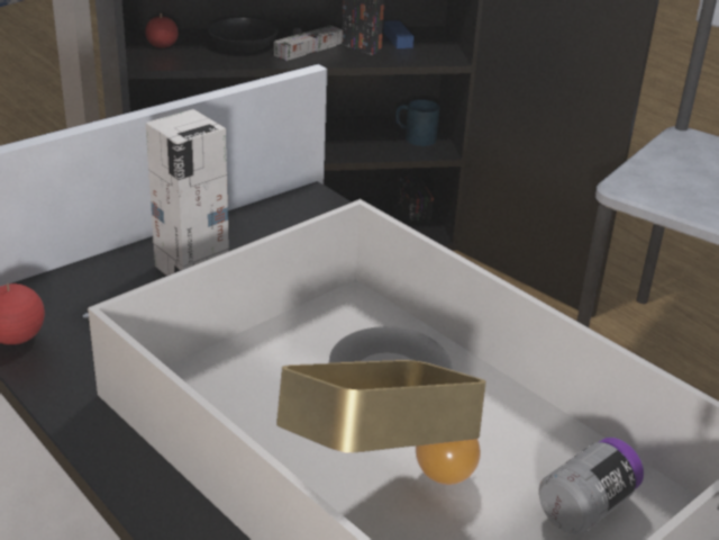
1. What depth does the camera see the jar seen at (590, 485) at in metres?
It's roughly 1.02 m from the lens.
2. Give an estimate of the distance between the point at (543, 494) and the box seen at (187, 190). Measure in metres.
I get 0.58 m.
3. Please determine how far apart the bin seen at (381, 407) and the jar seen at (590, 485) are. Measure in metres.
The distance is about 0.24 m.
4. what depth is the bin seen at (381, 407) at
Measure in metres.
About 0.94 m from the camera.
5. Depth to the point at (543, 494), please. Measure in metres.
I'd estimate 1.05 m.
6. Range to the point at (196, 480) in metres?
1.08 m from the camera.
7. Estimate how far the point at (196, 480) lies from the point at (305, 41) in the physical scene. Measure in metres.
Estimated: 1.57 m.
